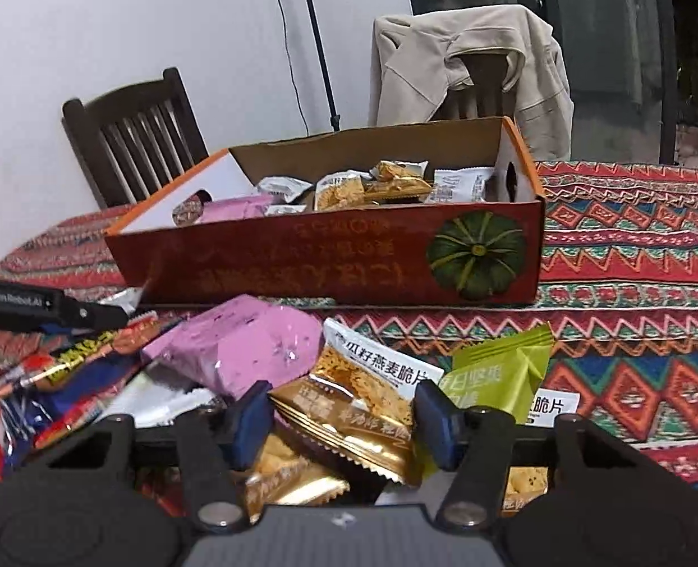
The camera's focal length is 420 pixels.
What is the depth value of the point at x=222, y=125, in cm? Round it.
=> Its depth is about 121 cm.
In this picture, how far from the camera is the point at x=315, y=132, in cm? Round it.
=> Its depth is about 166 cm.
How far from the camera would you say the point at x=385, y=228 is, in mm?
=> Looks like 235 mm.
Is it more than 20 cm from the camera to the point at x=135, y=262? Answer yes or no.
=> yes
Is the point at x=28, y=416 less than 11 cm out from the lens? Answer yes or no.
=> no
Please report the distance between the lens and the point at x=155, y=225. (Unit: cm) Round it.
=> 35 cm, roughly.
